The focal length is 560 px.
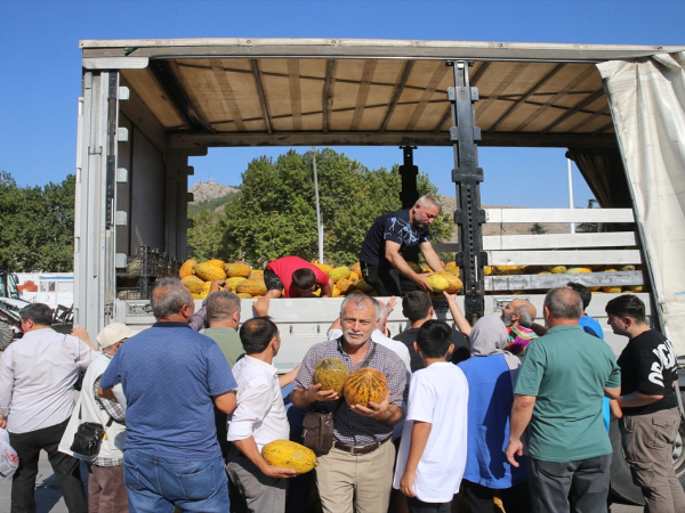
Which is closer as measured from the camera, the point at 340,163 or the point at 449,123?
the point at 449,123

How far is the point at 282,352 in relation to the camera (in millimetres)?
4848

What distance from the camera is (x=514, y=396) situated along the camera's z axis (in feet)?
11.8

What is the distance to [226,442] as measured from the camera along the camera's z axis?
3901mm

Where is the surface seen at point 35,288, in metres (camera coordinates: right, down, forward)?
(-17.65, 1.87, 31.82)

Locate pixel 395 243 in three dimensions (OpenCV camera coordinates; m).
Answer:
(0.53, -0.13, 5.67)

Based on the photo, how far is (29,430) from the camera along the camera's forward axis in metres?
4.25

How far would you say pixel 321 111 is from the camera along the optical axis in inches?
299

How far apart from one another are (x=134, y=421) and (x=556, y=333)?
262 cm

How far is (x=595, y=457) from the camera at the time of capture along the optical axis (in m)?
3.56

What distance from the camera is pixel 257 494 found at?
342cm

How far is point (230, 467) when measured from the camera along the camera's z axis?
3464mm

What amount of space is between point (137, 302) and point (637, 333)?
4.13 meters

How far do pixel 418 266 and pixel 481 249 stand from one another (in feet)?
4.34

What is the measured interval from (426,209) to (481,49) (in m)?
1.61

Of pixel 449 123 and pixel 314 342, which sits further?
pixel 449 123

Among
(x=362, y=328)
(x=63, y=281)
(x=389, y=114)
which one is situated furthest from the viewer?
(x=63, y=281)

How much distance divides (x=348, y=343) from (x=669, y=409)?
256cm

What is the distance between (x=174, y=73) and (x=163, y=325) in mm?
3940

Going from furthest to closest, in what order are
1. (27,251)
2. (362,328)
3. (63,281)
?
(27,251) > (63,281) > (362,328)

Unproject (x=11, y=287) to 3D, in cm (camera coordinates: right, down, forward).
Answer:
(-1441, 137, 2407)

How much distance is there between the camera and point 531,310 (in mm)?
4783

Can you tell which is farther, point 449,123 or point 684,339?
point 449,123
